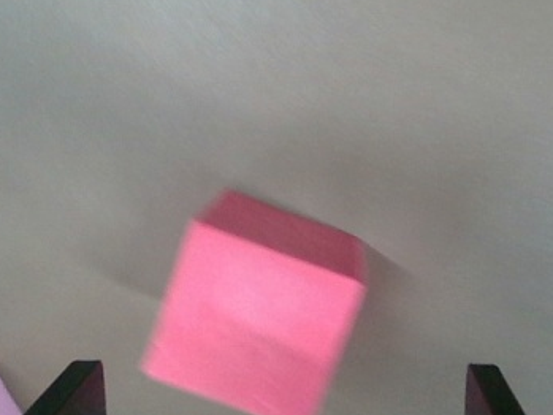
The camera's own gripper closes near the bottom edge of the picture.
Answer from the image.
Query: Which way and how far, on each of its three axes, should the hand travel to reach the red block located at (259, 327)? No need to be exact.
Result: 1 cm left, then 0 cm up, then 5 cm forward.
